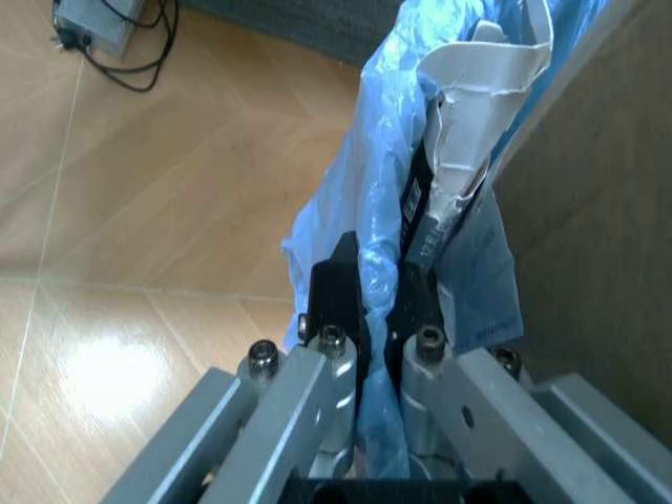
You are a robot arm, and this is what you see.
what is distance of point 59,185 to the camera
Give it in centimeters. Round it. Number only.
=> 75
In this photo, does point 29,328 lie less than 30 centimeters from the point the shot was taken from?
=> No.
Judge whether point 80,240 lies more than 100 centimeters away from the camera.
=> No.
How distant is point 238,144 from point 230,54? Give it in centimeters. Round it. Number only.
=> 22
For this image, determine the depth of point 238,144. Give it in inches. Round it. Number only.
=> 36
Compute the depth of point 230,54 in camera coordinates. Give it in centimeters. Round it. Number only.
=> 96
